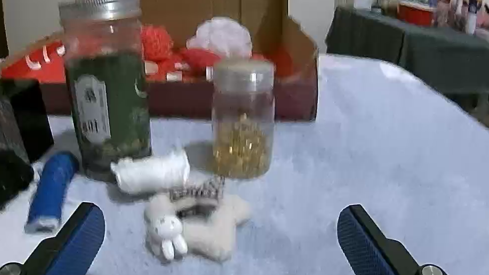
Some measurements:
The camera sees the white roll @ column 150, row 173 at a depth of 7 inches.
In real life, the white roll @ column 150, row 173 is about 2 inches long.
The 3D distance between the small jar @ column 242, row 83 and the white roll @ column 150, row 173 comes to 3 inches.
